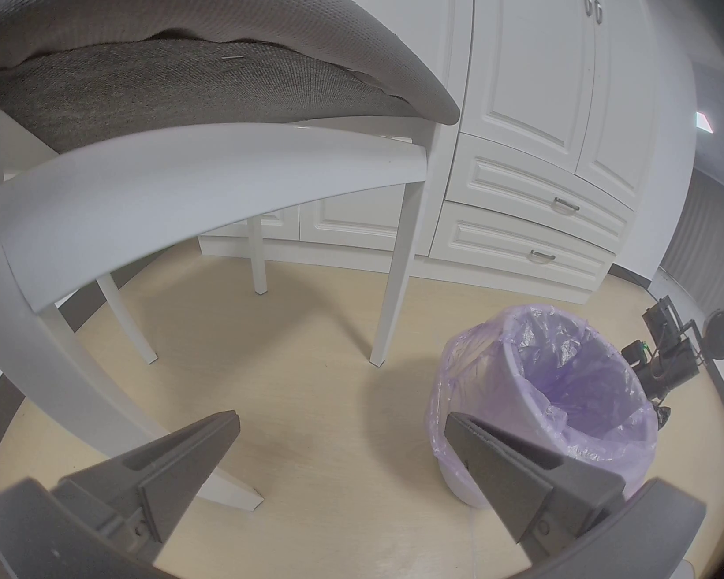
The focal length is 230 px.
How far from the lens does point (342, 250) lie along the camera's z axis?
716 mm

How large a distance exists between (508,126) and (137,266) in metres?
1.238

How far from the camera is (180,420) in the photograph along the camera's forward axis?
283mm

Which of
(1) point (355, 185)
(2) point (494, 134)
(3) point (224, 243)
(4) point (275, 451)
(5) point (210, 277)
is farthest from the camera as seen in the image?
(3) point (224, 243)

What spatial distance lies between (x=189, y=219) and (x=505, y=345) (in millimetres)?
250

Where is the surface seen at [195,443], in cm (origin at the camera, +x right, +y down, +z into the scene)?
(-5.3, 5.0, 5.2)

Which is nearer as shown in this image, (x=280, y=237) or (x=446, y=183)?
(x=446, y=183)

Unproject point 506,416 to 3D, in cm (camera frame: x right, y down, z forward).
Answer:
(12.4, 10.3, 15.8)

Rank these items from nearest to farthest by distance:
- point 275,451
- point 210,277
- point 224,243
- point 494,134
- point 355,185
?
1. point 355,185
2. point 275,451
3. point 494,134
4. point 210,277
5. point 224,243

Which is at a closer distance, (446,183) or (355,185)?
(355,185)

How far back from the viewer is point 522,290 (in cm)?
76.6

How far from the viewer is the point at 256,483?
0.240 m

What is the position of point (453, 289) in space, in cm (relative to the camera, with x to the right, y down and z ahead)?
(30.2, -0.1, 73.1)

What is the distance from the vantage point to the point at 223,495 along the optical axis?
0.460 ft

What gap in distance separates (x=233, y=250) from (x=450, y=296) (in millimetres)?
739

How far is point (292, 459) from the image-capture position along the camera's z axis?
28.0 cm

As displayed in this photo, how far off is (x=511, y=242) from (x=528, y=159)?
0.254m

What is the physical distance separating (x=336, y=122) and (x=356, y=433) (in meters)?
0.466

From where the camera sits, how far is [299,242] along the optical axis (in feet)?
2.298

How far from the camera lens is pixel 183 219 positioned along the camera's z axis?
0.200 feet

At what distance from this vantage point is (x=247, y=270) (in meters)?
0.682

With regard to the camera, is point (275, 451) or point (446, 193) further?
point (446, 193)

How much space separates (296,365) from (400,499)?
301 mm
